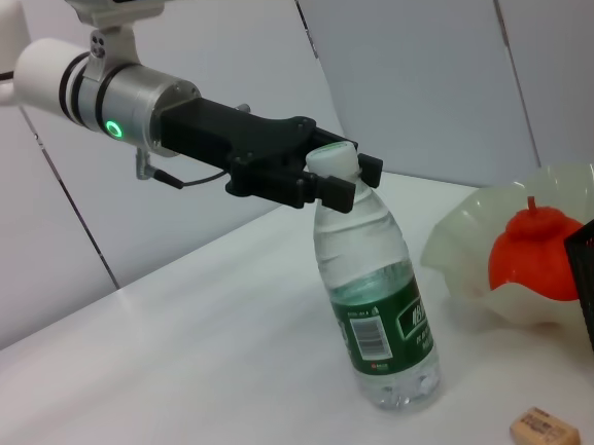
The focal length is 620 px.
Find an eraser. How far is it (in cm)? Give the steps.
Position in the image: (546, 428)
Edges: (511, 425), (572, 425)
Size in the image = 572 − 511 = 61 px
Real size ≈ 3.3 cm
Distance = focal length × real size / size in the image = 620 × 3.3 / 61 = 33.5 cm
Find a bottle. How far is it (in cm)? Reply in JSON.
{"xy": [373, 292], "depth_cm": 39.5}
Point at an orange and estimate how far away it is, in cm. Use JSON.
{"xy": [535, 252], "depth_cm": 45.5}
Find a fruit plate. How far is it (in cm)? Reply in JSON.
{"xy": [458, 250], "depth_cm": 52.8}
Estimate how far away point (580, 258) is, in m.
0.33
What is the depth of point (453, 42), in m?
0.67
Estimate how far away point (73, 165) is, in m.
0.84
